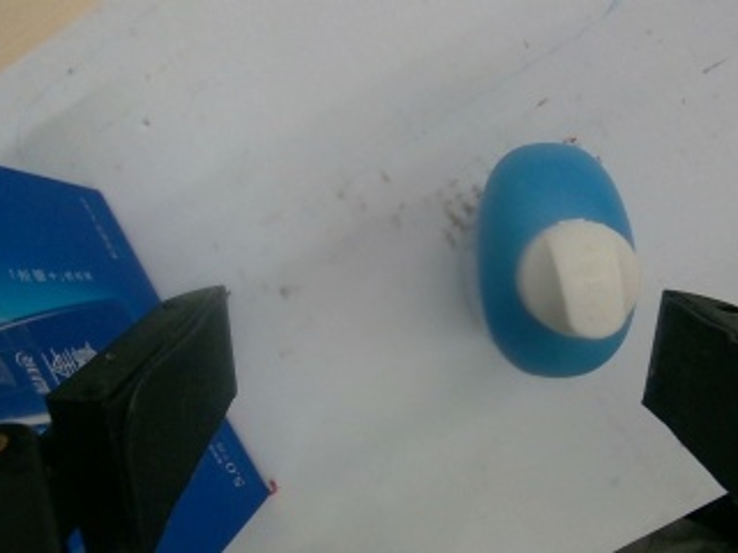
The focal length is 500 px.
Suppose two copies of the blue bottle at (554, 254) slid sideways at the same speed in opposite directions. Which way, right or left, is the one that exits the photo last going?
left
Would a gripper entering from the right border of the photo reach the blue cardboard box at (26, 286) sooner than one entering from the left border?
no
